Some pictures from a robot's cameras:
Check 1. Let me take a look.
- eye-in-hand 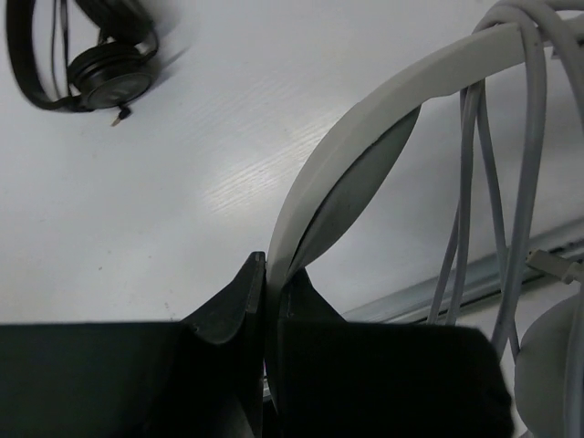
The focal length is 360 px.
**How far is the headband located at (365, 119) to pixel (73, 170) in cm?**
My estimate is 41.1 cm.

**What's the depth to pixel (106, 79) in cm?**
The depth is 30.5 cm.

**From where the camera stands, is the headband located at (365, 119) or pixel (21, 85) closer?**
That's the headband located at (365, 119).

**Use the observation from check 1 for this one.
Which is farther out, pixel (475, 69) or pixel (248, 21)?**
The more distant is pixel (248, 21).

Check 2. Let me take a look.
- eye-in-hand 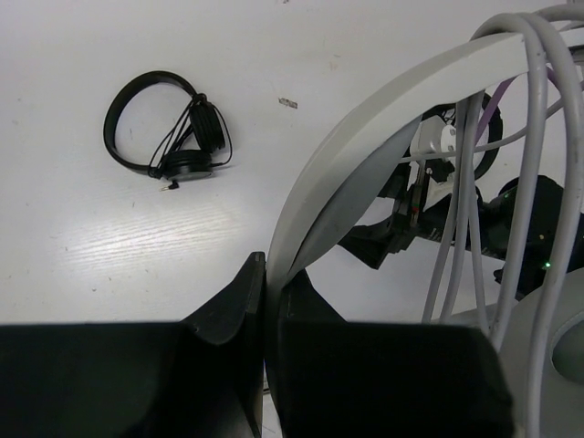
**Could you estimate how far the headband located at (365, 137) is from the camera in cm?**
Its depth is about 9.1 cm.

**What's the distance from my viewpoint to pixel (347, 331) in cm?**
About 3.4 cm from the camera.

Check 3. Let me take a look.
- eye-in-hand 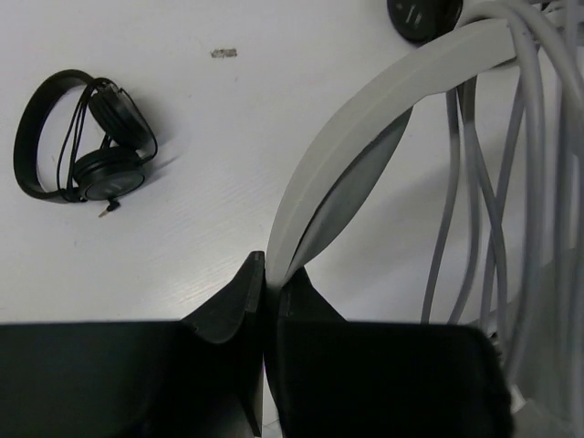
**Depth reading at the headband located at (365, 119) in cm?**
9.2 cm.

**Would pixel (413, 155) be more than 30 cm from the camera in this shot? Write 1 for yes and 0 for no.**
1

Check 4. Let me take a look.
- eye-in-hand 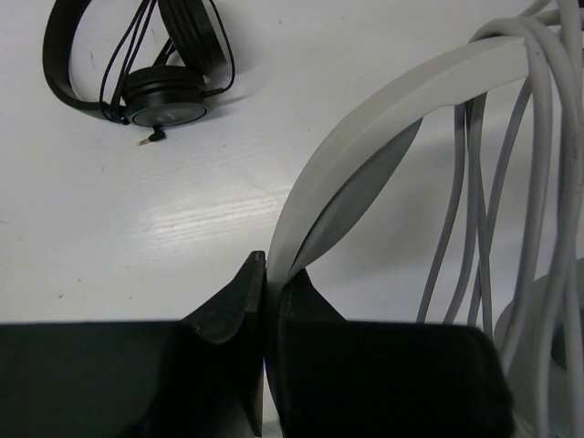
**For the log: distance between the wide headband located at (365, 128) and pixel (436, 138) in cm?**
Somewhere around 25.4 cm.

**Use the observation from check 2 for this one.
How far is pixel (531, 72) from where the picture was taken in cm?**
8.5 cm or so.

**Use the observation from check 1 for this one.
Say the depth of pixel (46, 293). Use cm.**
About 45.0 cm.

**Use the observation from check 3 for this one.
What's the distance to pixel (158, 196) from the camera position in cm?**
About 40.3 cm.

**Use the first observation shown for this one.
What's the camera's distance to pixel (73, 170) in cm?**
Roughly 40.0 cm.

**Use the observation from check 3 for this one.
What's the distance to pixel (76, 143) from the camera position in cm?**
It's roughly 35.4 cm from the lens.

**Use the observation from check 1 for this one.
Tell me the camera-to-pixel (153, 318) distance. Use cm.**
About 42.0 cm from the camera.

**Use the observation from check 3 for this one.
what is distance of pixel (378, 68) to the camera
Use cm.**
38.9 cm.

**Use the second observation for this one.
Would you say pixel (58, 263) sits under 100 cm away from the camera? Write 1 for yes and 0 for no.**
1

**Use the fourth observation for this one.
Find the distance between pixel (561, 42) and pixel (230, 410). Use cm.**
I'd say 11.1 cm.

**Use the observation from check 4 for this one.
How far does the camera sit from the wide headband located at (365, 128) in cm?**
Around 9.1 cm.

